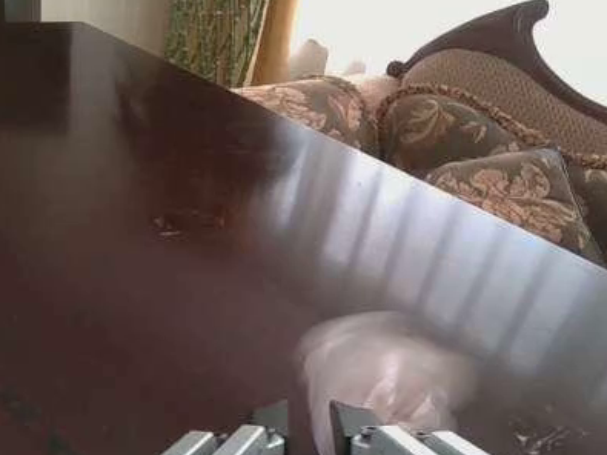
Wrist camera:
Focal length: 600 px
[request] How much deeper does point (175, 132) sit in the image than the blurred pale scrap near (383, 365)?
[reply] 0.196 meters
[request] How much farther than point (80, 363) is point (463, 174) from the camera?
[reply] 1.134 meters
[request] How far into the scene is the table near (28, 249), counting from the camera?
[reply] 0.296 meters
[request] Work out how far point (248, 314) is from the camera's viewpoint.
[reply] 0.293 meters
